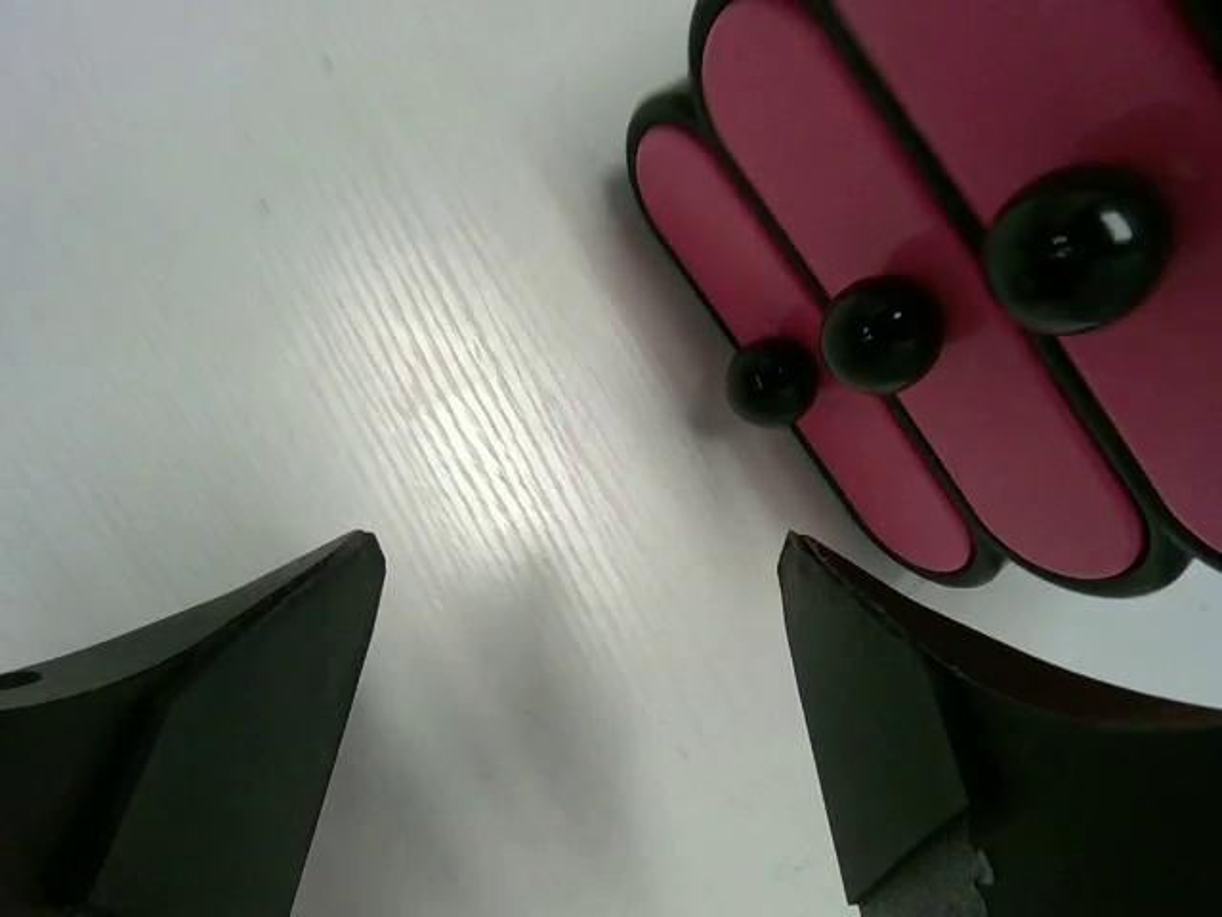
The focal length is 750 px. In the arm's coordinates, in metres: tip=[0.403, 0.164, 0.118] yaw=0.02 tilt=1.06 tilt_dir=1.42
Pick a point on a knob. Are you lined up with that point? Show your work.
Knob: at (1079, 243)
Where the gripper would land if lowered straight down: (498, 562)
Error right in the picture ≈ 0.069 m
Error up in the picture ≈ 0.051 m
Picture right, in the arm's axes = (cos(yaw), sin(yaw)) = (cos(0.02), sin(0.02)) = (1.000, 0.020)
Picture up, in the arm's axes = (-sin(yaw), cos(yaw)) = (-0.020, 1.000)
Move = error right × picture right + error up × picture up = 0.069 × (1.000, 0.020) + 0.051 × (-0.020, 1.000) = (0.068, 0.052) m
New position = tip + move = (0.403, 0.164) + (0.068, 0.052) = (0.471, 0.216) m
Length of the move = √(0.068² + 0.052²) = 0.086 m
Lined up (within 0.02 m)? 0.086 ≥ 0.02, so no
